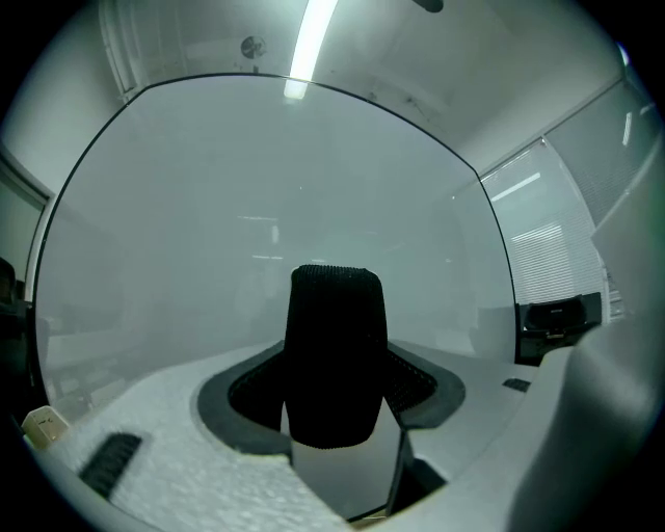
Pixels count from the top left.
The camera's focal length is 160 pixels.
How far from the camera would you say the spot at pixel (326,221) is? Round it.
The camera is 15 cm from the spot at pixel (326,221).
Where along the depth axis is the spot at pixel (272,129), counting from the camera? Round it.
I'd say 16 cm.
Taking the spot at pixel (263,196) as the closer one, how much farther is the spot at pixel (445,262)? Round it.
Roughly 7 cm farther from the camera.
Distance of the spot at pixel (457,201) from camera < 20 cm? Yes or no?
No.
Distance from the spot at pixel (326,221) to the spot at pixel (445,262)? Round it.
Best guess: 19 cm.
